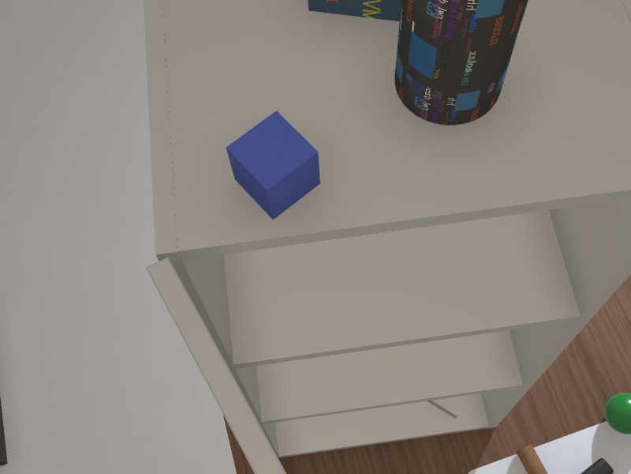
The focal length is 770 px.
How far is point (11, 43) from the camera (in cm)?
221.7
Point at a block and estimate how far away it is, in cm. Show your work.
Pixel: (274, 164)
Edges: (249, 130), (301, 197)
Size in the image = √((301 − 249)² + (197 − 130)²) = 85 px
Real size ≈ 5.0 cm
Depth = focal length × real size / size in the image = 770 × 5.0 / 85 = 45.3 cm
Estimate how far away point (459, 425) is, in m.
1.10
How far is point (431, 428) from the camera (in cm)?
110.4
